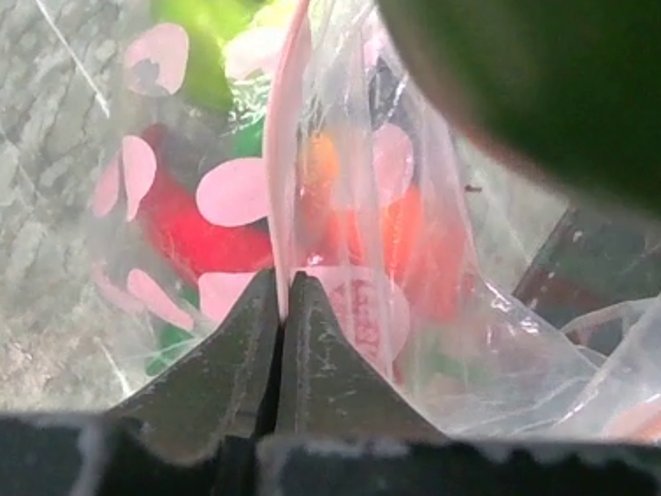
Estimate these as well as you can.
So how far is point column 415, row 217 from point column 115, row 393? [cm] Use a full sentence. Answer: Taking depth into account, point column 415, row 217 and point column 115, row 393 are 21.4 centimetres apart.
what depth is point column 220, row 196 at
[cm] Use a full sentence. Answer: Relative to the camera, point column 220, row 196 sits at a depth of 14.7 centimetres.
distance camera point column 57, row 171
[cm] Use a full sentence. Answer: In this image, the depth of point column 57, row 171 is roughly 30.6 centimetres.
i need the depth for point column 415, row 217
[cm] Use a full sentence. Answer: Seen from the camera, point column 415, row 217 lies at a depth of 13.1 centimetres.
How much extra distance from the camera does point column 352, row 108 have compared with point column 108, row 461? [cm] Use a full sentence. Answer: The depth of point column 352, row 108 minus the depth of point column 108, row 461 comes out to 9.2 centimetres.
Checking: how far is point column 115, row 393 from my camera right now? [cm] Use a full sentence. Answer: In this image, the depth of point column 115, row 393 is roughly 30.8 centimetres.
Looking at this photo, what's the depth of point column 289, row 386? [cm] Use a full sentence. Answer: In camera coordinates, point column 289, row 386 has a depth of 9.1 centimetres.
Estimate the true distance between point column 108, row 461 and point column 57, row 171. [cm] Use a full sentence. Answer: A string stretched from point column 108, row 461 to point column 57, row 171 would measure 29.1 centimetres.
